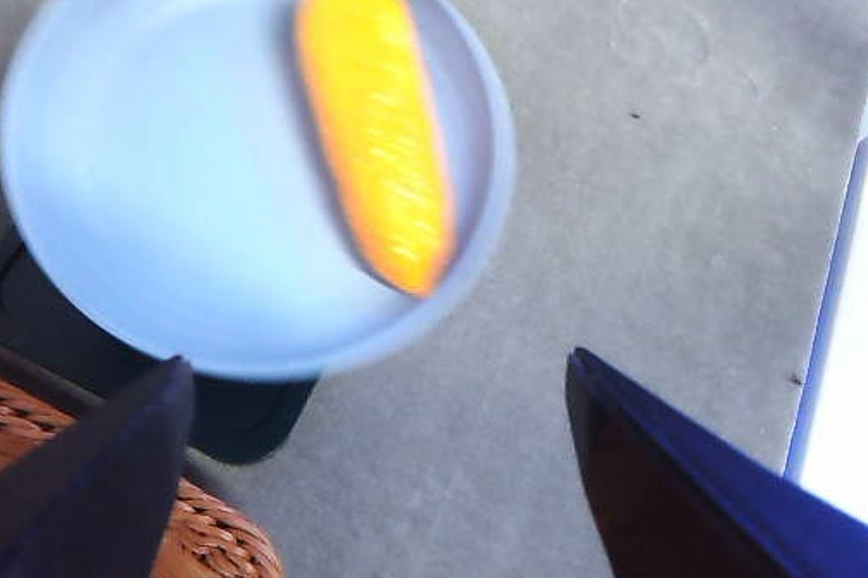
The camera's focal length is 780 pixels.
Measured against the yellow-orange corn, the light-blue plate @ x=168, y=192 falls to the left in the image.
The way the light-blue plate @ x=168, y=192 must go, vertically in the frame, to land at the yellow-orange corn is up.
